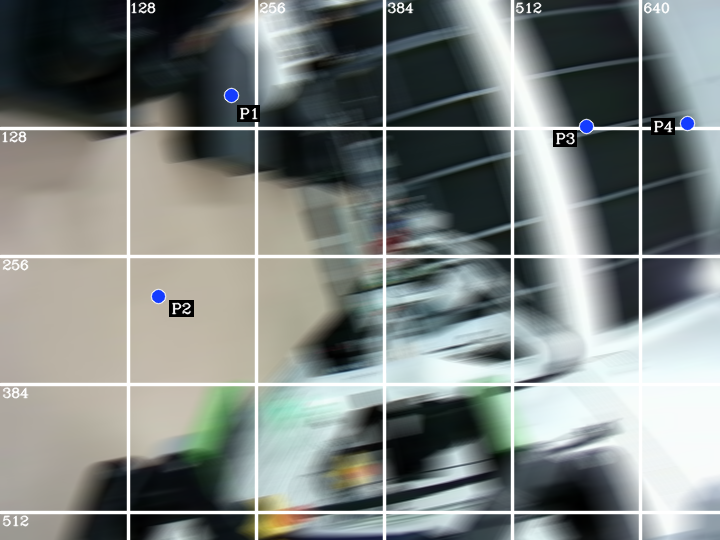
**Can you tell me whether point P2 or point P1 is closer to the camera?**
point P2

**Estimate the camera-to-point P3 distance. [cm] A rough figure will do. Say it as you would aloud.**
three hundred ninety-one centimetres

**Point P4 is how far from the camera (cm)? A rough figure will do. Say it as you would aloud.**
three hundred forty-seven centimetres

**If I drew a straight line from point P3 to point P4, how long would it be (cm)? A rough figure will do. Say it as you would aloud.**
one hundred forty-two centimetres

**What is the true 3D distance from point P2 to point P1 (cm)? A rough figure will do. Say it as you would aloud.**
thirty-five centimetres

